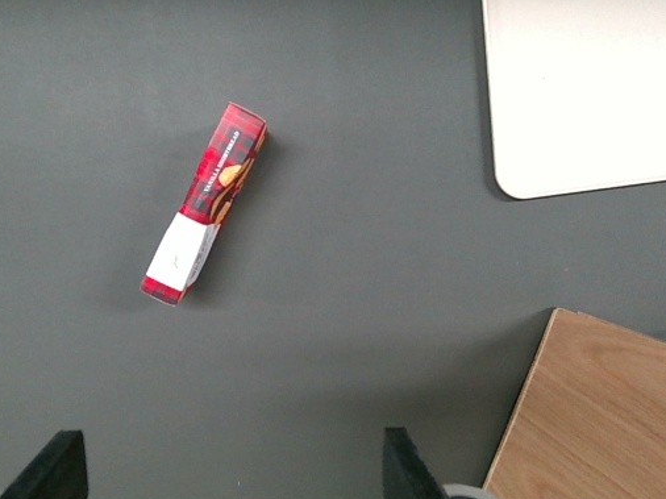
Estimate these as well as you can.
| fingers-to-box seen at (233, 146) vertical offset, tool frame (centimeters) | 11.4 up |
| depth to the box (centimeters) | 49.9 |
